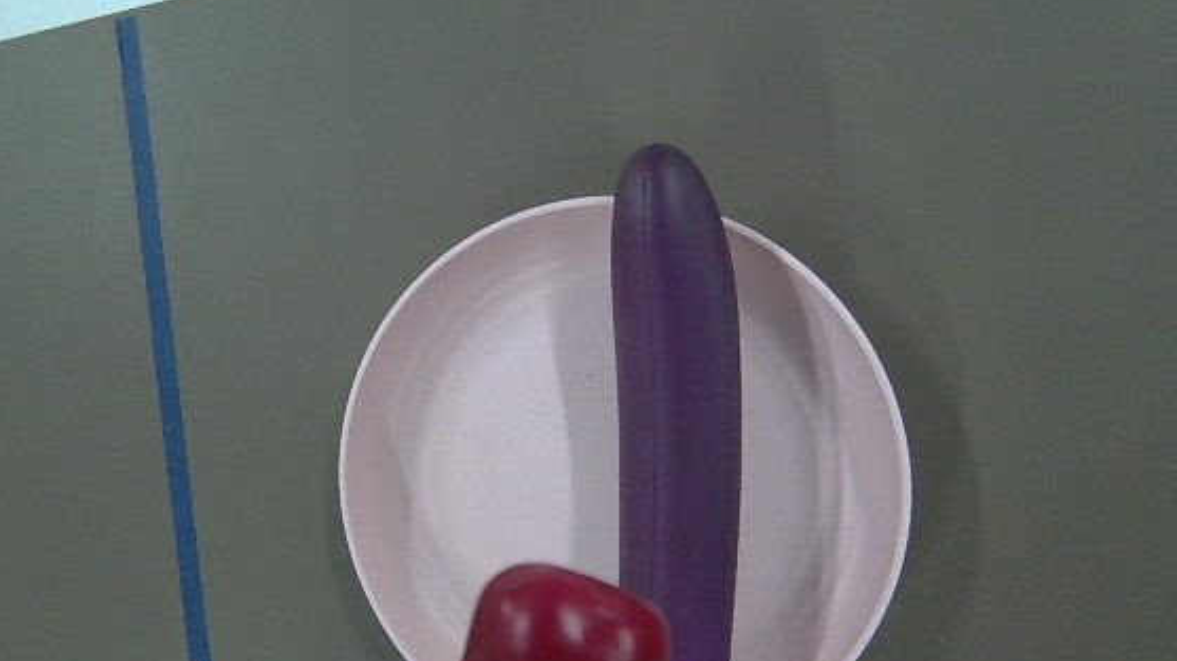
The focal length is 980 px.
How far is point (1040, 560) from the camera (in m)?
0.332
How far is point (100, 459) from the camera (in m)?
0.430
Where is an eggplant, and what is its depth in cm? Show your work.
Location: (677, 319)
Opposite edges: (619, 503), (738, 499)
Size in the image = sqrt((738 - 619)^2 + (503 - 499)^2) = 119 px
True size: about 3.8 cm
Distance = focal length * true size / size in the image = 980 * 3.8 / 119 = 31.3 cm
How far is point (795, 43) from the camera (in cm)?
34.5
